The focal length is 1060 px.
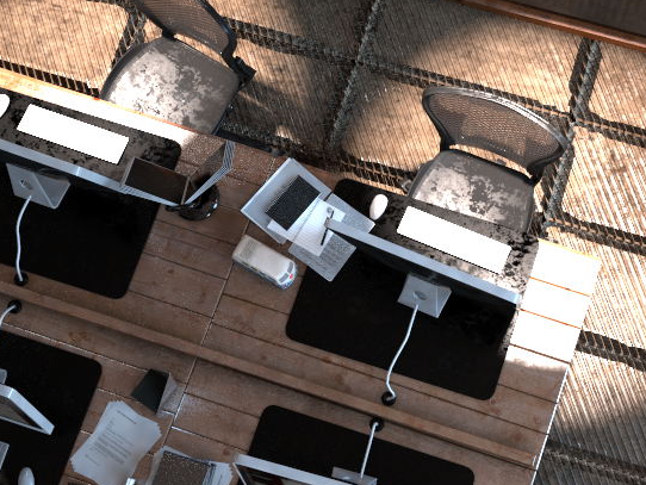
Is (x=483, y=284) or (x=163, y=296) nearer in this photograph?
(x=483, y=284)

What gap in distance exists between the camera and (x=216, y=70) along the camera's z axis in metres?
4.76

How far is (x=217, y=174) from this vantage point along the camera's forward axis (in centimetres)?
393

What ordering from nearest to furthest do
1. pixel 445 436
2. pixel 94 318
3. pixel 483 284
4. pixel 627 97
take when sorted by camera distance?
1. pixel 483 284
2. pixel 445 436
3. pixel 94 318
4. pixel 627 97

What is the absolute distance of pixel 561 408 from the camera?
4652 millimetres

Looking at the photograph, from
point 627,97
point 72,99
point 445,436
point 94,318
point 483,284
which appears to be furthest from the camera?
point 627,97

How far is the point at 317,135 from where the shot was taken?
512 cm

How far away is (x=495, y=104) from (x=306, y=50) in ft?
4.98

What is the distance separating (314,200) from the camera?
13.9 ft

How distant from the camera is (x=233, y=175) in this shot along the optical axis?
14.2 ft

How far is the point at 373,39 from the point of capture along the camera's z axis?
5.22 metres

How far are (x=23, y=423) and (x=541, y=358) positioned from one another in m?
1.95

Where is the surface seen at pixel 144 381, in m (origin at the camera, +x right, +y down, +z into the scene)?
(-0.67, 0.53, 4.08)

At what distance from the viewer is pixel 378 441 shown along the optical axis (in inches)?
156

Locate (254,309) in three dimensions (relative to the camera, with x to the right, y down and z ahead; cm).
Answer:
(-26, 26, 416)

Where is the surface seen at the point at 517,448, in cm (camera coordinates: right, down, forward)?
(73, 78, 391)

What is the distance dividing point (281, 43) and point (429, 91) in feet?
4.74

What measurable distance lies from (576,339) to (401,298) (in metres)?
0.69

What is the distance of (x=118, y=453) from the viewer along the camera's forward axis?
13.4 feet

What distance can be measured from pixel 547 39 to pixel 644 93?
54 centimetres

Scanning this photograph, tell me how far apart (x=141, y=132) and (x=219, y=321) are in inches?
33.4

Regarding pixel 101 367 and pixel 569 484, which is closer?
pixel 101 367
